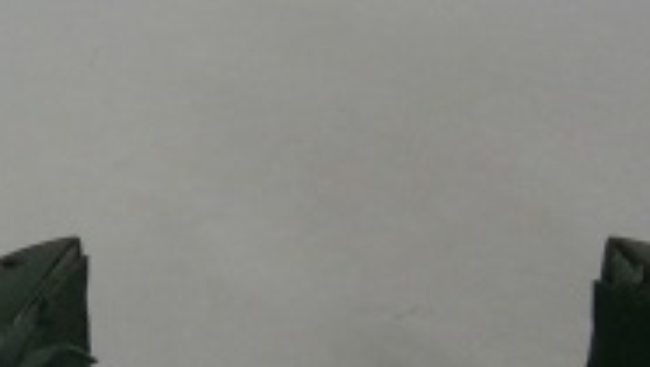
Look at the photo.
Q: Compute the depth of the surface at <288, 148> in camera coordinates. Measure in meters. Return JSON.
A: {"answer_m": 0.170}
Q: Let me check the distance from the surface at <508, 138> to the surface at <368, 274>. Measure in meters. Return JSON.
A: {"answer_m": 0.045}
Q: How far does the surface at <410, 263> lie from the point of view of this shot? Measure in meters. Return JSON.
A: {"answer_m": 0.154}
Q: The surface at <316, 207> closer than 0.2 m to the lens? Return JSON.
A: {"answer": true}
